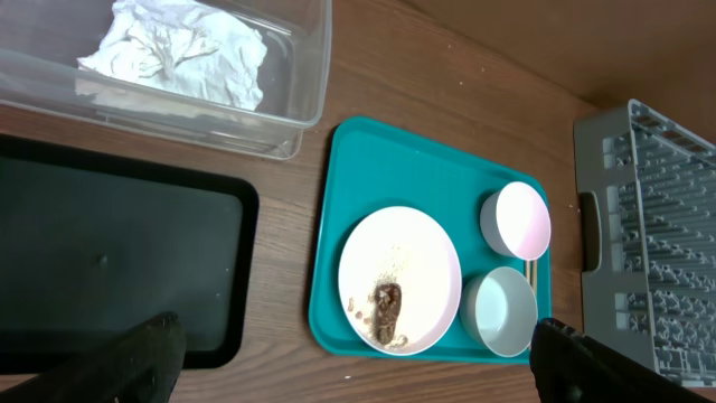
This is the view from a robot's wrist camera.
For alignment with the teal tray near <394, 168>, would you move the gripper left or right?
Going by the photo, right.
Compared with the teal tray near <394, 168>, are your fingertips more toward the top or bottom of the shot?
The fingertips are nearer the bottom of the shot than the teal tray near <394, 168>.
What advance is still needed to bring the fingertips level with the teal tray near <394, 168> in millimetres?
The teal tray near <394, 168>: 416 millimetres.
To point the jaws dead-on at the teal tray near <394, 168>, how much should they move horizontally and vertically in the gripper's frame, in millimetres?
Move 49 millimetres to the right and 113 millimetres down.
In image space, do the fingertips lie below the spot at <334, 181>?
Yes.
